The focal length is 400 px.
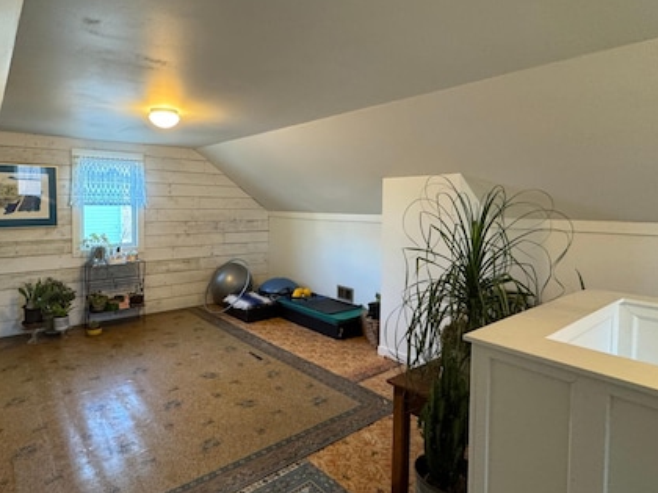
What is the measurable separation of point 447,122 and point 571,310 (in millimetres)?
1402

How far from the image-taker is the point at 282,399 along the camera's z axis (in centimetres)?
291

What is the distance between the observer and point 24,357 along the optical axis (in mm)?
3415

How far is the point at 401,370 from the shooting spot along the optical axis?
3419 millimetres

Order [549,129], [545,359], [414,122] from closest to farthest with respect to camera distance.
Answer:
1. [545,359]
2. [549,129]
3. [414,122]

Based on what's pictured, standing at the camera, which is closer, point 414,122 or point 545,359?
point 545,359

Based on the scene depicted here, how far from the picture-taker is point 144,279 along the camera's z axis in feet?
15.6

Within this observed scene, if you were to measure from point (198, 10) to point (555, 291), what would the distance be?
3.02 metres

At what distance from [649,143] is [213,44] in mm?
2192

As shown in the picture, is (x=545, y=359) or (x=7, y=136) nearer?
(x=545, y=359)

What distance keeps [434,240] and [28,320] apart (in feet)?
12.9

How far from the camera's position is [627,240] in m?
2.80

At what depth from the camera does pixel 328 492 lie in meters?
2.05

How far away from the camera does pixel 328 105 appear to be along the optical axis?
2.69 m

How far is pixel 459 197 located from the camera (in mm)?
2841

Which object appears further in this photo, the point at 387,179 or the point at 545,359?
the point at 387,179

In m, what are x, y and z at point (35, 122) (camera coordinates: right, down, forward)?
(-2.68, -1.13, 3.27)

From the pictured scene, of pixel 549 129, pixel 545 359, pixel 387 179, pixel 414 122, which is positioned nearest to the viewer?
pixel 545 359

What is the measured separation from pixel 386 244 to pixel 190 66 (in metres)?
2.25

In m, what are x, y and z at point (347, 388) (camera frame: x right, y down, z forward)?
(0.11, 1.07, 3.12)

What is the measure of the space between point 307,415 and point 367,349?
1.35 m

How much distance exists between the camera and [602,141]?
220 cm

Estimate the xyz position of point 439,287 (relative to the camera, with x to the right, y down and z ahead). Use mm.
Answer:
(429, 154, 1656)
